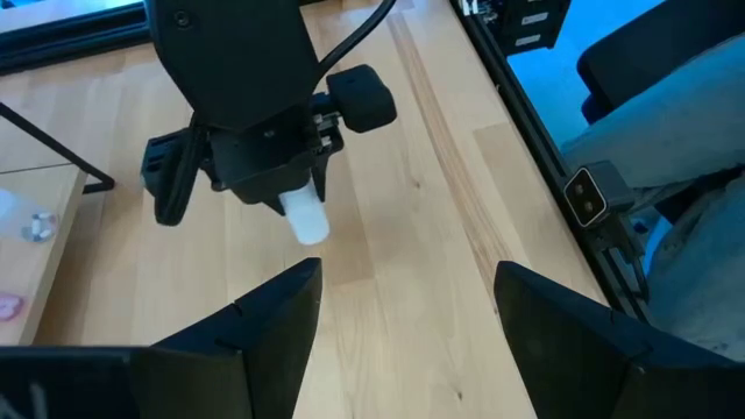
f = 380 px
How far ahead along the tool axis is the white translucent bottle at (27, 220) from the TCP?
about 22.5 cm

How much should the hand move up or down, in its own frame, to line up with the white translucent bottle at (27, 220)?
down 6.9 cm

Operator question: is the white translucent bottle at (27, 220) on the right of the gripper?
no

